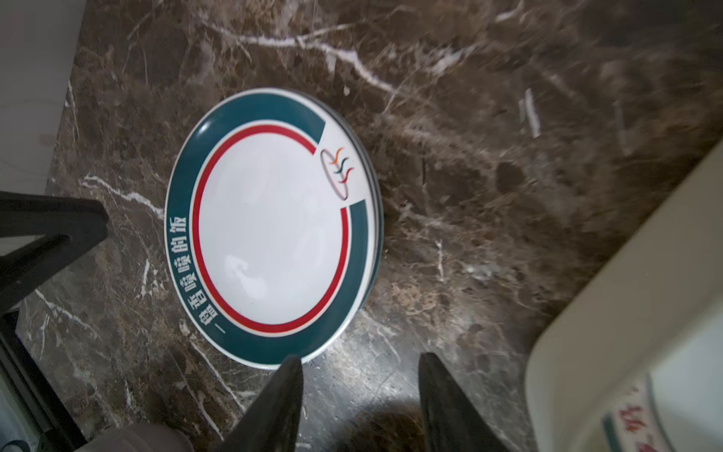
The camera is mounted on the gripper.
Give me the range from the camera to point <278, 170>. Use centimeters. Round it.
19
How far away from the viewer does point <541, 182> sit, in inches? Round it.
6
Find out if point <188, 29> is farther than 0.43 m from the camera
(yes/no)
no
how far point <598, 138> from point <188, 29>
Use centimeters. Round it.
33
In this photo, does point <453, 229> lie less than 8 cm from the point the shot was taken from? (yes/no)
no
